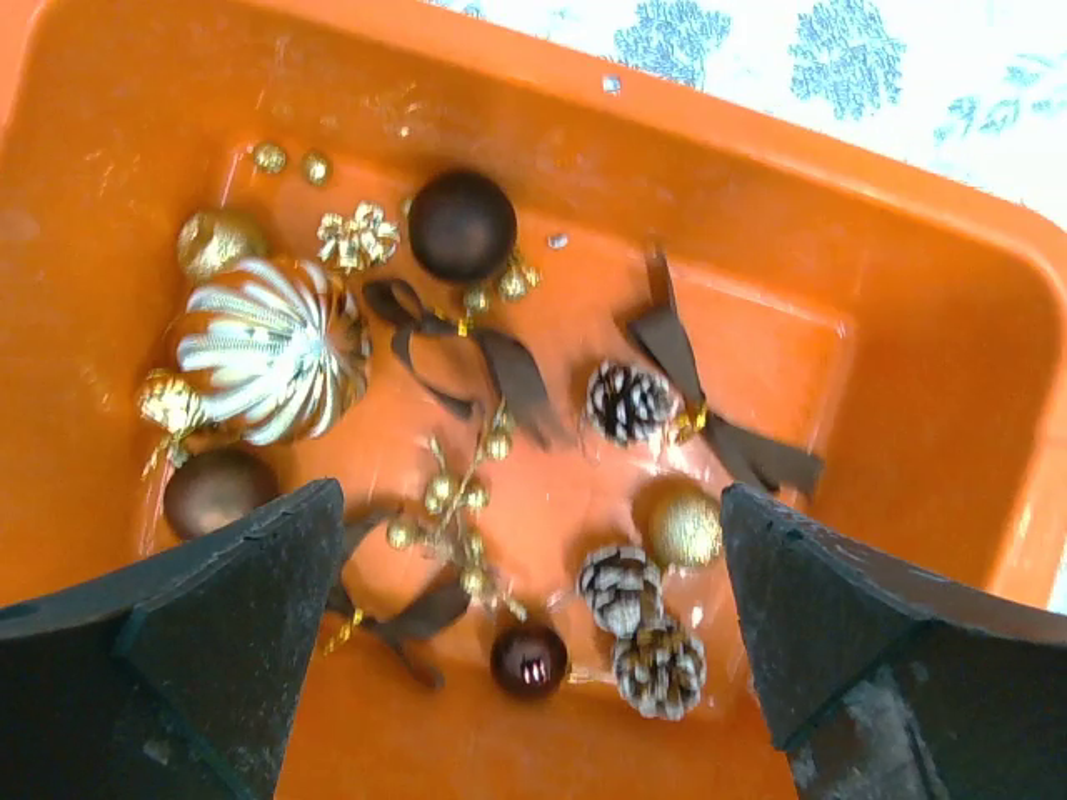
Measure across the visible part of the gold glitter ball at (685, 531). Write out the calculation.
Real size ~ 3.6 cm
Opposite edges: (685, 487), (685, 565)
Apparent size = 565 - 487 = 78 px
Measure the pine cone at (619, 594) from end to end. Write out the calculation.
Real size ~ 3.9 cm
Opposite edges: (619, 547), (619, 635)
Apparent size = 635 - 547 = 88 px
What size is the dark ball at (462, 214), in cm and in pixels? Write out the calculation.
Real size ~ 4.5 cm
Opposite edges: (462, 170), (462, 282)
Apparent size = 282 - 170 = 112 px
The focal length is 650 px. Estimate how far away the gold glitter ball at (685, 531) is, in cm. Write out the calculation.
Depth = focal length * real size / apparent size = 650 * 3.6 / 78 = 30.0 cm
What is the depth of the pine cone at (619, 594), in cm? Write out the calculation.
Depth = focal length * real size / apparent size = 650 * 3.9 / 88 = 28.8 cm
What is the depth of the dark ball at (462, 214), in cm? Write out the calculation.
Depth = focal length * real size / apparent size = 650 * 4.5 / 112 = 26.1 cm
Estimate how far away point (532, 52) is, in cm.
20.0
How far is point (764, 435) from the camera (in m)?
0.318
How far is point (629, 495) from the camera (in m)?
0.320
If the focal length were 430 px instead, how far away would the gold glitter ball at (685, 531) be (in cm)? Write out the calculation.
Depth = focal length * real size / apparent size = 430 * 3.6 / 78 = 19.8 cm
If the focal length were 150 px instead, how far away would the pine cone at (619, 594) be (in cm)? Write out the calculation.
Depth = focal length * real size / apparent size = 150 * 3.9 / 88 = 6.6 cm
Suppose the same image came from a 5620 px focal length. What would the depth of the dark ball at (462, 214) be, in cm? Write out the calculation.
Depth = focal length * real size / apparent size = 5620 * 4.5 / 112 = 225.8 cm
